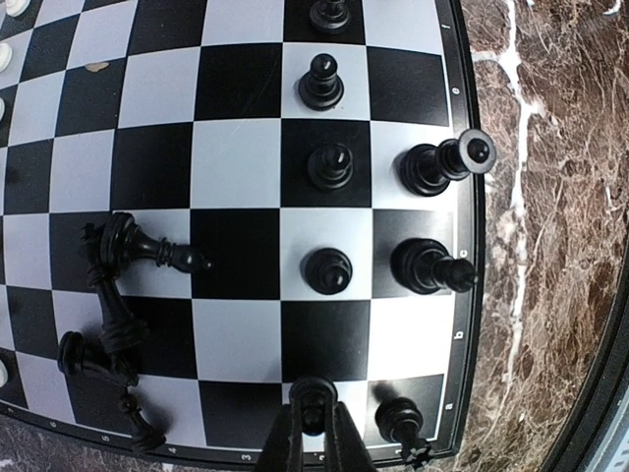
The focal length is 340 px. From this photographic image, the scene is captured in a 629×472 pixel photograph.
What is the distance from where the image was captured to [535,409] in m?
0.138

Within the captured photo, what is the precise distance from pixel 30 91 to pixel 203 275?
0.120 meters

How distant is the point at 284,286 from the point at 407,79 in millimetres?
89

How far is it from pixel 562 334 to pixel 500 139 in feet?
0.350

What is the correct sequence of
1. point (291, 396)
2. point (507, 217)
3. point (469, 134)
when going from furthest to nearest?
point (507, 217)
point (291, 396)
point (469, 134)

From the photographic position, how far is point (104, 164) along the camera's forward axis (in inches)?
4.36

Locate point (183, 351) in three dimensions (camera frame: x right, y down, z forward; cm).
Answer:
(-4.5, 4.2, 11.4)

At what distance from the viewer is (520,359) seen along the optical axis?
0.136 m

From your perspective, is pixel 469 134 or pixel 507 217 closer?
pixel 469 134

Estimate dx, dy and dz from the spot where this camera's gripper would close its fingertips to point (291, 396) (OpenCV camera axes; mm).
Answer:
(-7, -2, 9)

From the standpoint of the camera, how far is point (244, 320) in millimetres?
114

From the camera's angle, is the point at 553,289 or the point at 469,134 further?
the point at 553,289

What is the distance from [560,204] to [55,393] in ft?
0.845

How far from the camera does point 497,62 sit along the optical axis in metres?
0.133

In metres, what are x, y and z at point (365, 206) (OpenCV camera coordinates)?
(0.020, -0.011, 0.114)

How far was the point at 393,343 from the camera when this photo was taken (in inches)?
4.58

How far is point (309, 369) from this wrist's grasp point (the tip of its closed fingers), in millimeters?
24

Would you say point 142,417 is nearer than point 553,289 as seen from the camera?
Yes

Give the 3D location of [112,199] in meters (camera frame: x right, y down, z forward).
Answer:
(-0.072, -0.014, 0.111)

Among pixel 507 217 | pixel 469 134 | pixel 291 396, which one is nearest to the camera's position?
pixel 469 134

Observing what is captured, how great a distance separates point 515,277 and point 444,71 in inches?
3.79

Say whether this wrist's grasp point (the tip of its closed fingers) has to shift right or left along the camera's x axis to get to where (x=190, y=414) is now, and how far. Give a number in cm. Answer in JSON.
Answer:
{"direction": "left", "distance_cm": 4.8}

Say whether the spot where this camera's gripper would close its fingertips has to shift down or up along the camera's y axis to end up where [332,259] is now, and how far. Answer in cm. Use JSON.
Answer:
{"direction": "up", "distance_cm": 4.7}

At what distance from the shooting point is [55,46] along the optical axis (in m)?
0.108

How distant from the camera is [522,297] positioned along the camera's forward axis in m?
0.135

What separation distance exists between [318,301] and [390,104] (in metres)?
0.075

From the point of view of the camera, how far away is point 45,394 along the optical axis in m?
0.112
